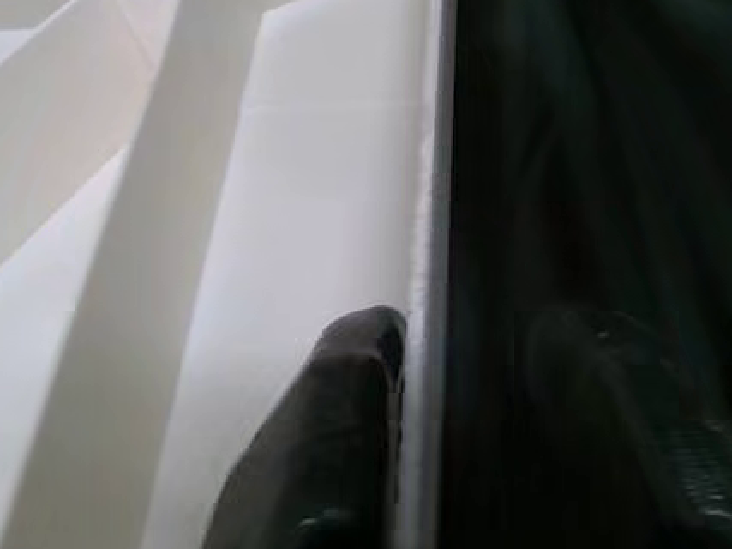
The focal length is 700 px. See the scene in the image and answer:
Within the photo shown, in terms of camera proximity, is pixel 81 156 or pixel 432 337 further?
pixel 81 156

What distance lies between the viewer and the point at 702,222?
0.426ft

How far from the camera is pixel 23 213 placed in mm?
155

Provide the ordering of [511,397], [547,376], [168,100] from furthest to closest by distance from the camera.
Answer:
[168,100] > [511,397] > [547,376]

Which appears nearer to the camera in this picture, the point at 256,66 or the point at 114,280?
the point at 114,280

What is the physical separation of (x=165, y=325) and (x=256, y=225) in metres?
0.03

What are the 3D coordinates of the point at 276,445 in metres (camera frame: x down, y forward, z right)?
(0.016, 0.067, -0.008)

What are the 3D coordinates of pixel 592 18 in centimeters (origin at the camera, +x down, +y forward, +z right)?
(-6.1, 16.2, 5.3)

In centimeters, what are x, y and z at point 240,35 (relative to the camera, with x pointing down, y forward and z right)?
(-5.8, 17.3, -3.0)

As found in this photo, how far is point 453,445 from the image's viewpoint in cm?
10.3

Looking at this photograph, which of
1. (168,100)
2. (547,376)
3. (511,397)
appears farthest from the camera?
(168,100)

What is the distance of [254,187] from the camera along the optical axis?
0.507 ft

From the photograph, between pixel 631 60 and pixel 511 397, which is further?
pixel 631 60

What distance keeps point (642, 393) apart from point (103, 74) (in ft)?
0.47

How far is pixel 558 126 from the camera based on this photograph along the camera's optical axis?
14.4 cm

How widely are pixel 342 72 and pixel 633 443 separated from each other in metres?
0.13

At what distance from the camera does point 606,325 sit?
0.251ft

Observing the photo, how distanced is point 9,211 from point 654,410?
138mm

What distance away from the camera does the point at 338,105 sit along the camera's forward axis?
162 mm

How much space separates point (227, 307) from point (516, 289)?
56 mm

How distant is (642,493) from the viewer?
6.0cm

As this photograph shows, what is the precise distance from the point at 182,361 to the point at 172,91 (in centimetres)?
5.5

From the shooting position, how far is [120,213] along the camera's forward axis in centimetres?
12.7
